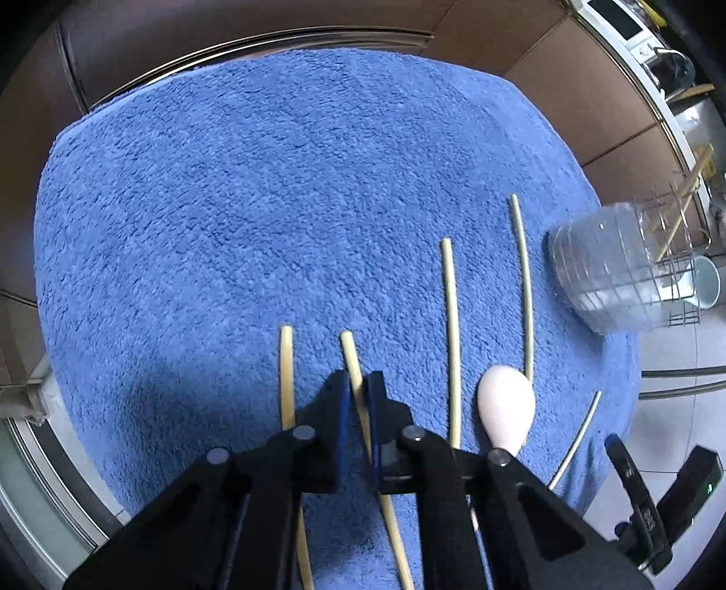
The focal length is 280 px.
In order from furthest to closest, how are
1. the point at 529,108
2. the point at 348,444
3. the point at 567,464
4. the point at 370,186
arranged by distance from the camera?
1. the point at 529,108
2. the point at 567,464
3. the point at 370,186
4. the point at 348,444

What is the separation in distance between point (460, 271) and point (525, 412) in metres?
0.10

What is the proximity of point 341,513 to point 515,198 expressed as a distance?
250 mm

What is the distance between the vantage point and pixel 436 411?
0.14m

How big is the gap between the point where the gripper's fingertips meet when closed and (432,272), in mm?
71

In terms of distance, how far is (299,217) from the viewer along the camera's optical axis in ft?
0.43

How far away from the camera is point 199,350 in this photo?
0.340ft

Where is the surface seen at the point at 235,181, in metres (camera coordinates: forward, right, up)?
(0.122, -0.063, 0.063)

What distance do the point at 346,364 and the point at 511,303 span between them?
12.4 centimetres

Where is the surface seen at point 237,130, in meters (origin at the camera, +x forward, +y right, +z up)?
(0.126, -0.070, 0.102)

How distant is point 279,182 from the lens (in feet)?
0.43

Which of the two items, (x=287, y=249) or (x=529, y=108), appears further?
(x=529, y=108)

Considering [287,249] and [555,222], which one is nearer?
[287,249]

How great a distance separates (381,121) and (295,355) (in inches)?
6.41

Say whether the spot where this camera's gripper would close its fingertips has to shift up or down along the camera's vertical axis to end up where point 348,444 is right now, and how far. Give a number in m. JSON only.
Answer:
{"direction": "down", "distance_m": 0.031}

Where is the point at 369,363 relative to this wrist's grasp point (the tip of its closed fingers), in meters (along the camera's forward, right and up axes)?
(-0.001, 0.005, 0.007)

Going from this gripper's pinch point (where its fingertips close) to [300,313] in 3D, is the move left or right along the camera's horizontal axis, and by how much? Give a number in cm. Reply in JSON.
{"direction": "left", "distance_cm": 2.6}

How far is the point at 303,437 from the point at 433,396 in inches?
3.31

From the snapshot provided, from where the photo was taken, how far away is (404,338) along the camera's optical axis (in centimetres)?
13.9

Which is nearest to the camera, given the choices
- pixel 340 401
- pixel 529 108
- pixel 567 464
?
pixel 340 401

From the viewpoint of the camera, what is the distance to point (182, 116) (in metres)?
0.12

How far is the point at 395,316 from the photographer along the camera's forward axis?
0.14 metres

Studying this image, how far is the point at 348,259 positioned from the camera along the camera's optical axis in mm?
136

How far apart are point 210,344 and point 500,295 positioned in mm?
172

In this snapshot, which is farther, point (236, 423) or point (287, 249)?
point (287, 249)

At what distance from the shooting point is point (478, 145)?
0.20 meters

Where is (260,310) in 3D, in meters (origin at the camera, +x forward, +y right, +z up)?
(0.116, -0.043, -0.002)
